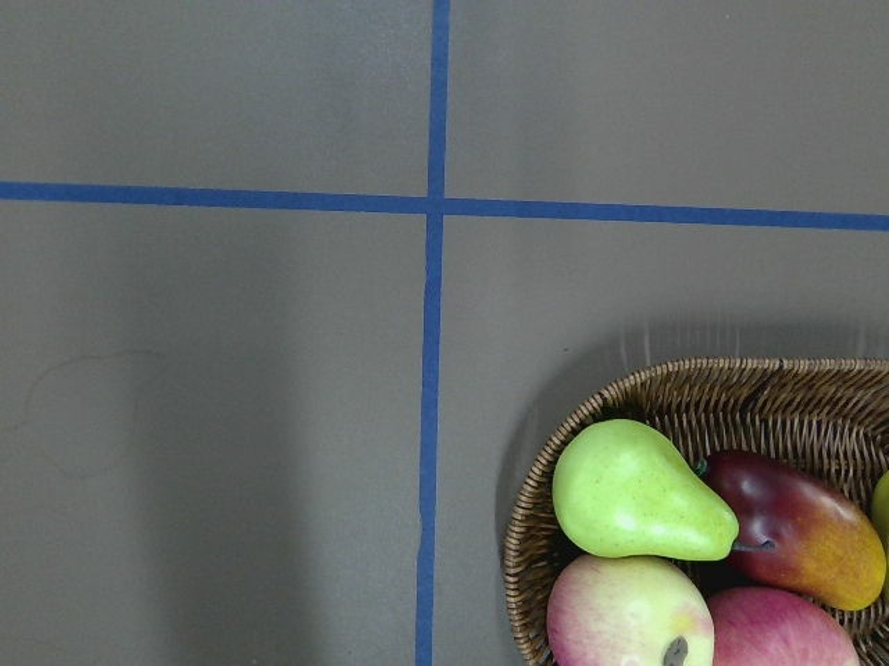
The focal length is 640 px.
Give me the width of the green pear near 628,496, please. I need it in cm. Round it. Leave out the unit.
8
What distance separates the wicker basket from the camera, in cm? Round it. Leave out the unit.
38
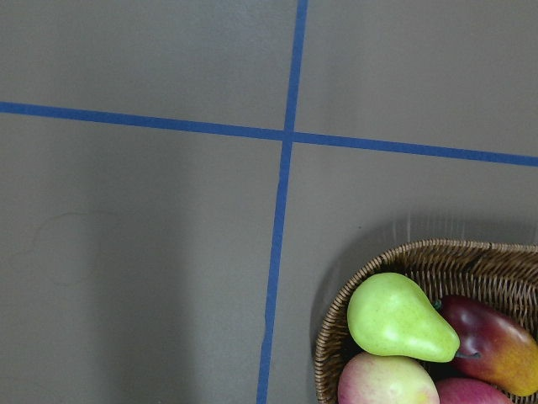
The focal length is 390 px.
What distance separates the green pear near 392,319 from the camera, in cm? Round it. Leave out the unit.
31
